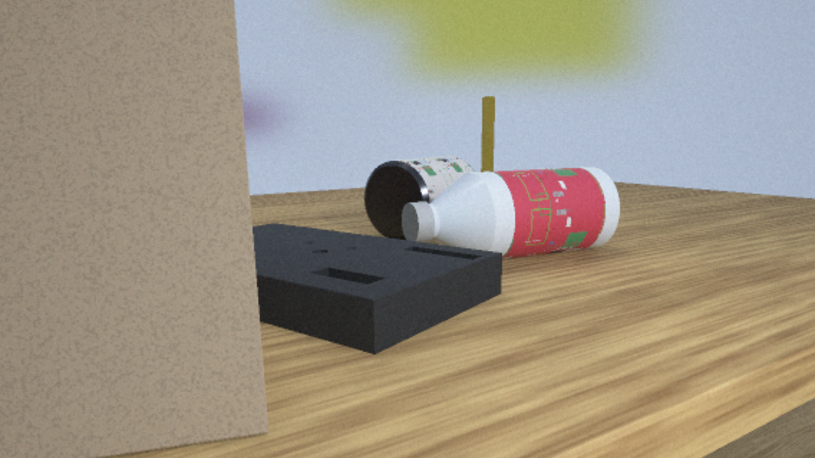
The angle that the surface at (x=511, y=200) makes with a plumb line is 28 deg.
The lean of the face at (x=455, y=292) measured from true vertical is 0 deg.
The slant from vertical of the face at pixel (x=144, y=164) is 25 deg.
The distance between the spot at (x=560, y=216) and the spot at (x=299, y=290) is 0.23 metres.
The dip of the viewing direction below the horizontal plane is 10 deg.
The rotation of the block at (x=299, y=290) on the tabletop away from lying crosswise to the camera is 37 deg.
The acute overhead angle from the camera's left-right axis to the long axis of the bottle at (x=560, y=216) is 25 deg.
